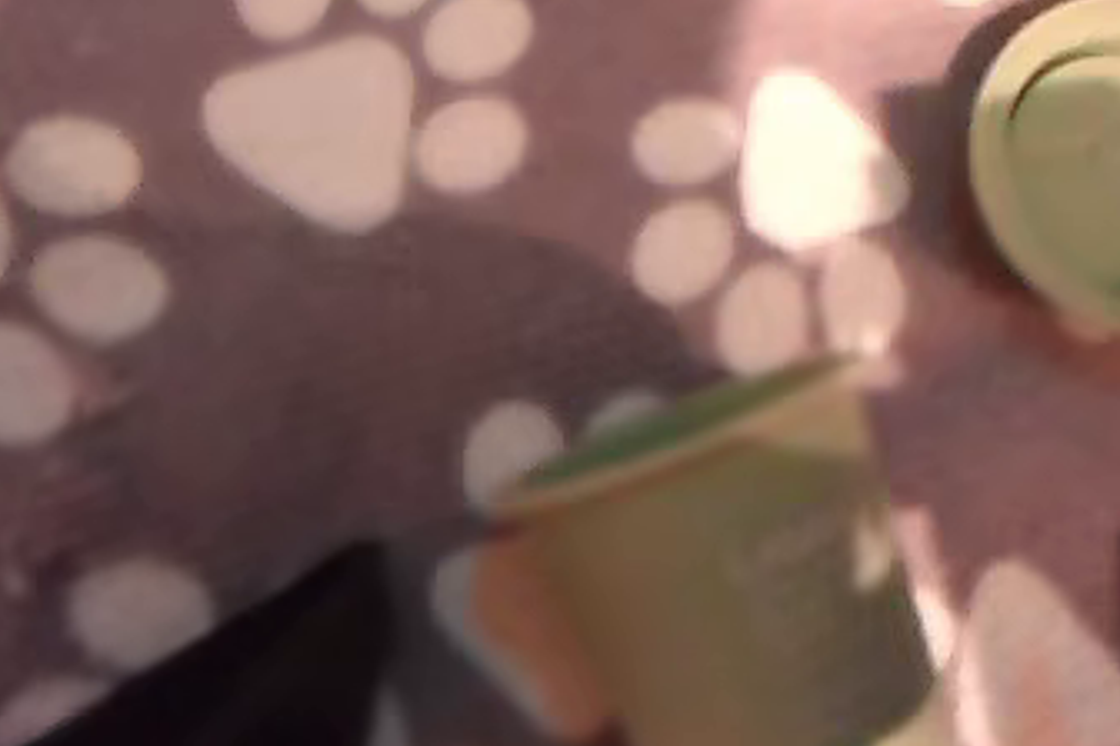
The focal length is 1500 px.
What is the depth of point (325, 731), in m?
0.112
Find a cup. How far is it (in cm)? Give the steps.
Location: (711, 537)
Opposite edges: (615, 700), (909, 582)
Size in the image = √((909 - 615)² + (700 - 582)²) = 317 px
Physical size ≈ 2.5 cm
Distance from the camera = focal length × physical size / size in the image = 1500 × 2.5 / 317 = 11.8 cm
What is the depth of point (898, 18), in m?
0.160
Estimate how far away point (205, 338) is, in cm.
13.5
